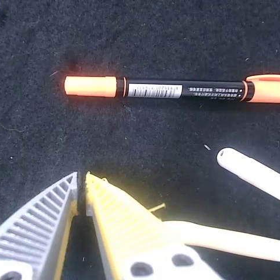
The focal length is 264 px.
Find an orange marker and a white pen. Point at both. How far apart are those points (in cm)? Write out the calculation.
Orange marker: at (179, 90), depth: about 15.0 cm
White pen: at (261, 178), depth: about 14.5 cm
Gap in the image plane: about 6.5 cm
Depth gap = 15.0 - 14.5 = 0.5 cm
Straight-line distance = sqrt(gap in the image plane^2 + depth gap^2) = sqrt(6.5^2 + 0.5^2) = 6.5 cm
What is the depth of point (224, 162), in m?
0.151
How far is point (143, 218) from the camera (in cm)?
9.5
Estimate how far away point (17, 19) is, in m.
0.159
